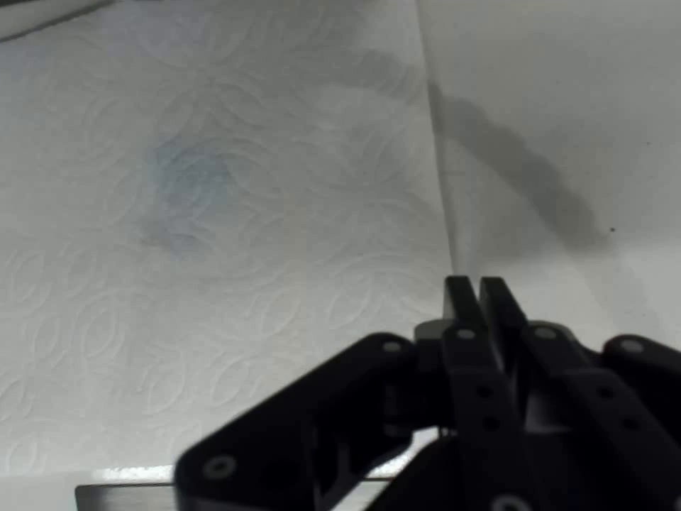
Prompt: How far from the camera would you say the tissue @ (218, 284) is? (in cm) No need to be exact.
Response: 21 centimeters, roughly.

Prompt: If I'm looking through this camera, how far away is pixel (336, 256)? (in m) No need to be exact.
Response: Pixel (336, 256) sits about 0.20 meters away.

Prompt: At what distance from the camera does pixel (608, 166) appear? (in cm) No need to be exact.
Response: Pixel (608, 166) sits about 17 centimeters away.

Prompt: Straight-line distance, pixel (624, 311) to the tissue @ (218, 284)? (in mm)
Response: Approximately 152 millimeters.

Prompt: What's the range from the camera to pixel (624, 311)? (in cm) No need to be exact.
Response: I'd estimate 18 centimeters.

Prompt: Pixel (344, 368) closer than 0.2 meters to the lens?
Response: yes

